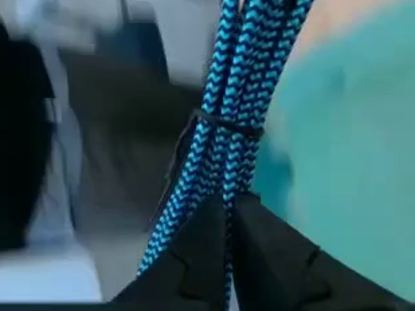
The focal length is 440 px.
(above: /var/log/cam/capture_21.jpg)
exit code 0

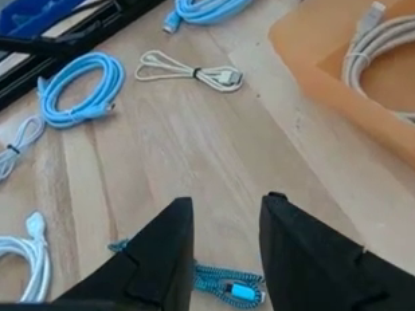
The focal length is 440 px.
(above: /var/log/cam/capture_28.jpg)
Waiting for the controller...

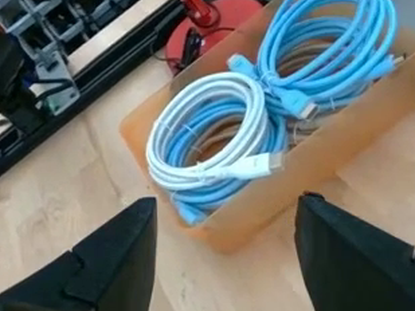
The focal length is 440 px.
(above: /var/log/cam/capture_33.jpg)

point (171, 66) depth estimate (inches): 22.9
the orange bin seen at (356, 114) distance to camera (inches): 14.6
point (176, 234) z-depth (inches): 17.2
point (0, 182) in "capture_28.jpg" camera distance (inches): 22.5
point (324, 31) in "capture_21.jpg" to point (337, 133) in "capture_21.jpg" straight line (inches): 3.2
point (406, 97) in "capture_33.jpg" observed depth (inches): 15.3
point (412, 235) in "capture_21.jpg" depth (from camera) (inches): 11.8
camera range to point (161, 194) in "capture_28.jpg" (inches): 17.0
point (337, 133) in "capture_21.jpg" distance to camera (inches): 13.5
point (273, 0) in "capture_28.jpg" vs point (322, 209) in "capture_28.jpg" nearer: point (322, 209) in "capture_28.jpg"
